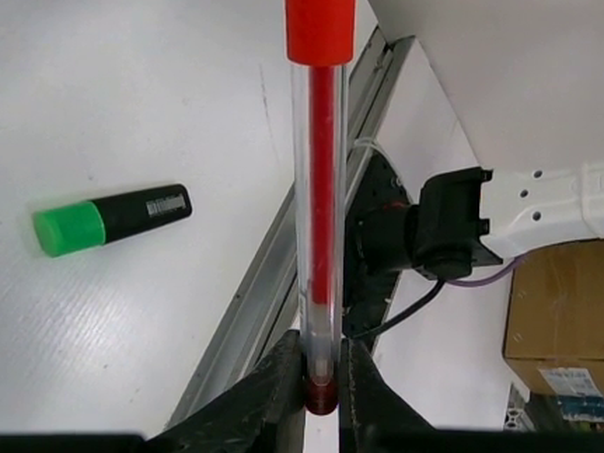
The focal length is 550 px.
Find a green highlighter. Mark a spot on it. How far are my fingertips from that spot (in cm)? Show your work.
Where the fingertips would meet: pixel (322, 345), depth ≈ 14.9 cm
Green highlighter: pixel (87, 223), depth ≈ 31.6 cm
Ahead = object depth − fingertip depth = 31.6 − 14.9 = 16.7 cm
Right of the fingertips ≈ -14.2 cm
Down from the fingertips ≈ -5.1 cm
Total distance = √(ahead² + right² + down²) = √(16.7² + (-14.2)² + (-5.1)²) = 22.5 cm
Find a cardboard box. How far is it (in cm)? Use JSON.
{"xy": [566, 342], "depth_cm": 81.2}
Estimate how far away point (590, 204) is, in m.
0.399
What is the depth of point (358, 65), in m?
0.610
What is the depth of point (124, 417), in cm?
34.5
